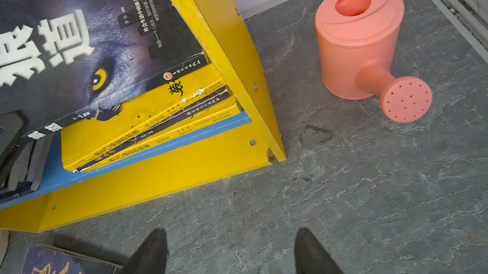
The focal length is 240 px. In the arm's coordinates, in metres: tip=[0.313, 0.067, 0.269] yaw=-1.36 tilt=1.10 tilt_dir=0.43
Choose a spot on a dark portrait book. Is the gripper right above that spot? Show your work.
Dark portrait book: pixel (70, 35)
Where the gripper would land: (311, 264)
Gap right in the picture ≈ -0.153 m
Gap up in the picture ≈ 0.167 m
Picture right, in the arm's axes = (cos(yaw), sin(yaw)) = (cos(-1.36), sin(-1.36)) = (0.209, -0.978)
Picture up, in the arm's axes = (-sin(yaw), cos(yaw)) = (0.978, 0.209)
Move = gap right × picture right + gap up × picture up = -0.153 × (0.209, -0.978) + 0.167 × (0.978, 0.209) = (0.131, 0.185) m
Goal = tip + move = (0.313, 0.067) + (0.131, 0.185) = (0.444, 0.252) m
Length of the move = √(0.131² + 0.185²) = 0.227 m
Lined up (within 0.02 m)? 0.227 ≥ 0.02, so no
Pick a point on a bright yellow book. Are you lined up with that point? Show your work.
Bright yellow book: pixel (90, 137)
Where the gripper would land: (311, 264)
Gap right in the picture ≈ -0.195 m
Gap up in the picture ≈ 0.112 m
Picture right, in the arm's axes = (cos(yaw), sin(yaw)) = (cos(-1.36), sin(-1.36)) = (0.209, -0.978)
Picture up, in the arm's axes = (-sin(yaw), cos(yaw)) = (0.978, 0.209)
Move = gap right × picture right + gap up × picture up = -0.195 × (0.209, -0.978) + 0.112 × (0.978, 0.209) = (0.069, 0.214) m
Goal = tip + move = (0.313, 0.067) + (0.069, 0.214) = (0.382, 0.281) m
Length of the move = √(0.069² + 0.214²) = 0.225 m
Lined up (within 0.02 m)? 0.225 ≥ 0.02, so no
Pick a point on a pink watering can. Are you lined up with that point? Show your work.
Pink watering can: pixel (369, 4)
Where the gripper would land: (311, 264)
Gap right in the picture ≈ 0.131 m
Gap up in the picture ≈ 0.249 m
Picture right, in the arm's axes = (cos(yaw), sin(yaw)) = (cos(-1.36), sin(-1.36)) = (0.209, -0.978)
Picture up, in the arm's axes = (-sin(yaw), cos(yaw)) = (0.978, 0.209)
Move = gap right × picture right + gap up × picture up = 0.131 × (0.209, -0.978) + 0.249 × (0.978, 0.209) = (0.271, -0.076) m
Goal = tip + move = (0.313, 0.067) + (0.271, -0.076) = (0.584, -0.009) m
Length of the move = √(0.271² + (-0.076)²) = 0.281 m
Lined up (within 0.02 m)? 0.281 ≥ 0.02, so no
